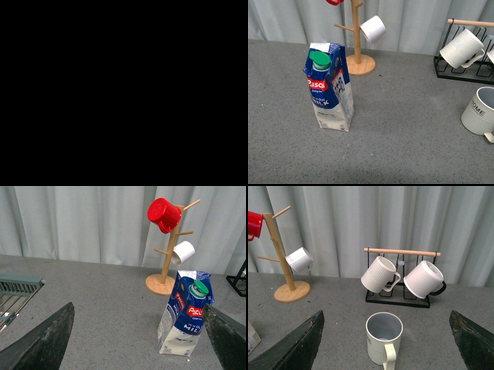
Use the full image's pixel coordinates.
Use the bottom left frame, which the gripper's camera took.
The fingertips would come level with the red mug located at (163, 214) after a forward move of 0.355 m.
The distance from the camera to the milk located at (186, 314) comes out to 0.276 m.
Relative to the jaws, the side-to-side position of the milk located at (186, 314) is 0.105 m to the right.
Aligning the TCP with the red mug located at (163, 214) requires a shift to the right.
In the wrist camera image, pointing straight at the milk located at (186, 314) requires the gripper to move down.
